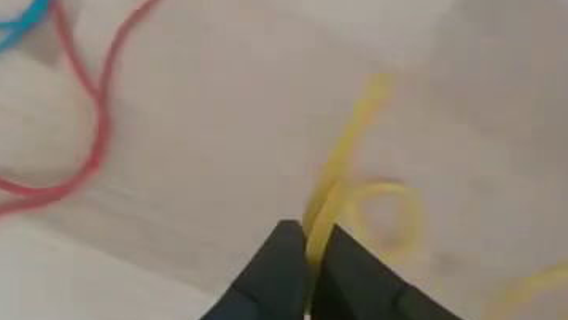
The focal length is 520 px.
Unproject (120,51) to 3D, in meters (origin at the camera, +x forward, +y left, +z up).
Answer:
(0.148, 0.048, 0.032)

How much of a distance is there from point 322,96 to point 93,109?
0.070 m

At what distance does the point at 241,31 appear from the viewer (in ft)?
0.503

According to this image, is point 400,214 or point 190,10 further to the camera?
point 400,214

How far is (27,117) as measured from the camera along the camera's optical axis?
0.147m

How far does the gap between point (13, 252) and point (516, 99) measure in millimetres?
170

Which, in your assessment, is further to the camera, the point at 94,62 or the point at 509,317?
the point at 509,317

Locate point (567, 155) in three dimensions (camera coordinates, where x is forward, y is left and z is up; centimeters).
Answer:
(18.6, -9.8, 0.2)

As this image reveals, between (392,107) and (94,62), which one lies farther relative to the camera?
(392,107)

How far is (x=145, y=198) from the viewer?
0.524 feet

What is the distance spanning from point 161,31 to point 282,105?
43 mm

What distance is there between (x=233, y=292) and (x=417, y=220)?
0.404 ft

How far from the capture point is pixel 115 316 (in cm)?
16.7

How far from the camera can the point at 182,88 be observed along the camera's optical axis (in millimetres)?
154

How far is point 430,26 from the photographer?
0.164m

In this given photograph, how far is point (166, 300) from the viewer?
16.9 centimetres

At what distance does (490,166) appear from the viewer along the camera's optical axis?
0.181 m
